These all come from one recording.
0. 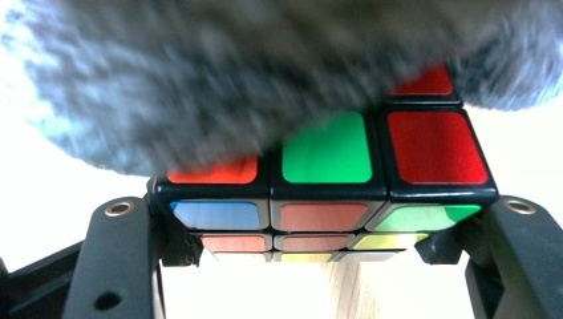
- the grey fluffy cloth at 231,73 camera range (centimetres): 5.8
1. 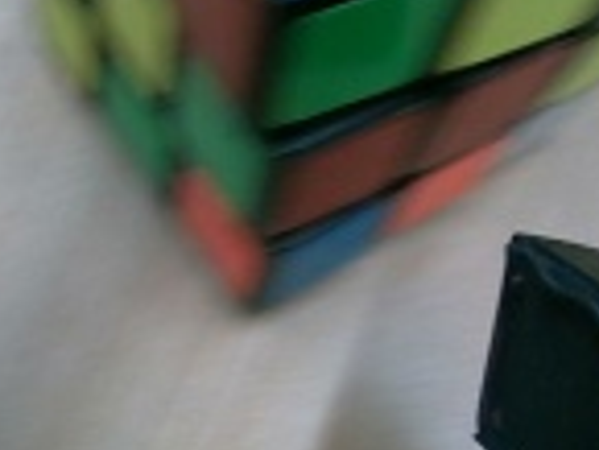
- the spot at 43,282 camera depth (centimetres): 11.5
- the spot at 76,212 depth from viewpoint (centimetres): 12.1
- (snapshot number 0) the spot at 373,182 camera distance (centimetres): 6.3
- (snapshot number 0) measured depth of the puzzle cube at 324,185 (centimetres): 6.3
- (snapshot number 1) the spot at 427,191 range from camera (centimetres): 12.3
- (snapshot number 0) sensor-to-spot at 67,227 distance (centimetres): 17.1
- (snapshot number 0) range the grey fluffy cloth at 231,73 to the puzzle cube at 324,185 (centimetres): 3.1
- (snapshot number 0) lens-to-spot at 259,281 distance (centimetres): 14.1
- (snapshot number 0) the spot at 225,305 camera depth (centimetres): 13.9
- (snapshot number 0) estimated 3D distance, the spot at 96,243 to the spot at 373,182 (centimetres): 6.1
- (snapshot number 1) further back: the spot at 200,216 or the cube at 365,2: spot at 200,216
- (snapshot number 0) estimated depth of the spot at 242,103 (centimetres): 6.1
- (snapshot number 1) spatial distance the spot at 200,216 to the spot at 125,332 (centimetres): 1.8
